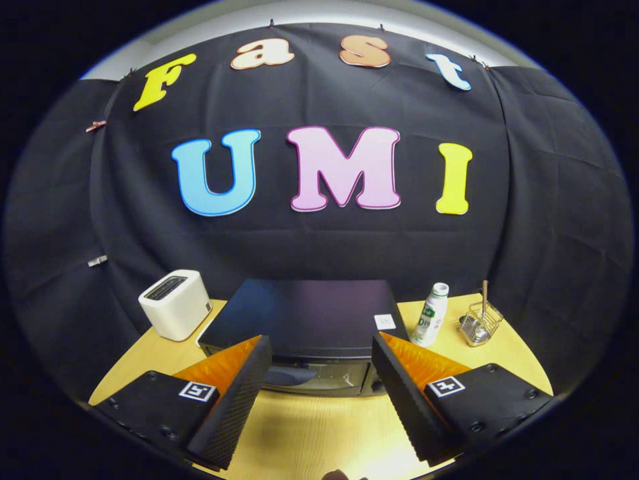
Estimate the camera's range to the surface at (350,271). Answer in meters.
approx. 0.743 m
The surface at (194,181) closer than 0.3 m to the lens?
nope
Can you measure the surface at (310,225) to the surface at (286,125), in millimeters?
approx. 377 mm
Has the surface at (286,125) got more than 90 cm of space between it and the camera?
nope
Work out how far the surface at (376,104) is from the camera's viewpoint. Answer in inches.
approx. 22.7 in
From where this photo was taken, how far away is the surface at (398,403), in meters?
approx. 0.072 m
